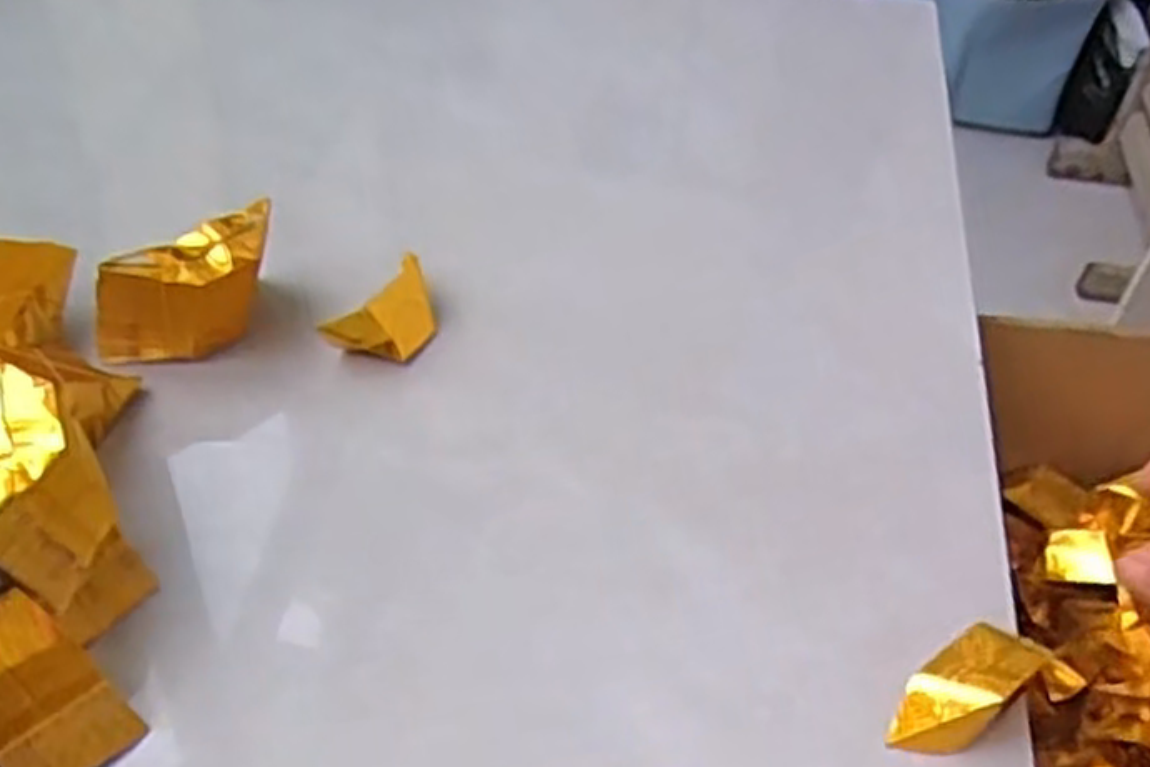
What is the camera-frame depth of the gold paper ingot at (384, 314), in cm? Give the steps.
Edges: (323, 336), (418, 257)
Real size across the line of sight ≈ 5.7 cm
Size in pixels = √((418 - 323)² + (336 - 257)²) = 124 px
Focal length ≈ 1160 px
Depth = focal length · real size / size in pixels = 1160 · 5.7 / 124 = 53.3 cm
